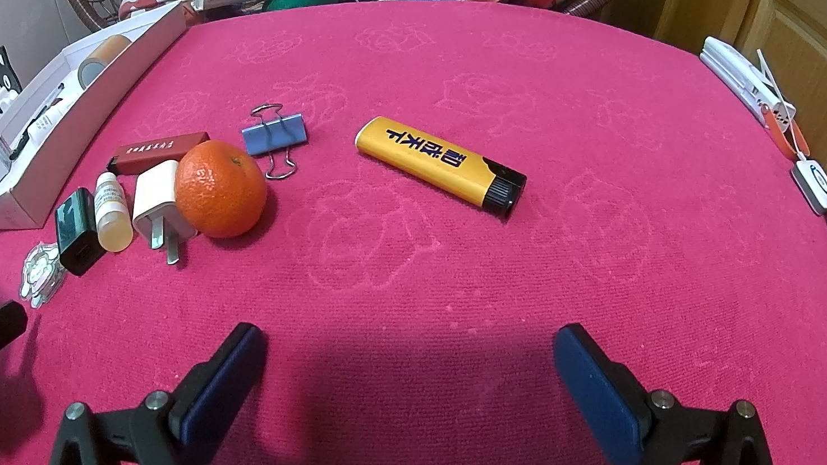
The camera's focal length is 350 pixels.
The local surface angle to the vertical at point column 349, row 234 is 90 degrees.
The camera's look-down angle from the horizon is 56 degrees.
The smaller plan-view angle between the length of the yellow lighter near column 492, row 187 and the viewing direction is 59 degrees.
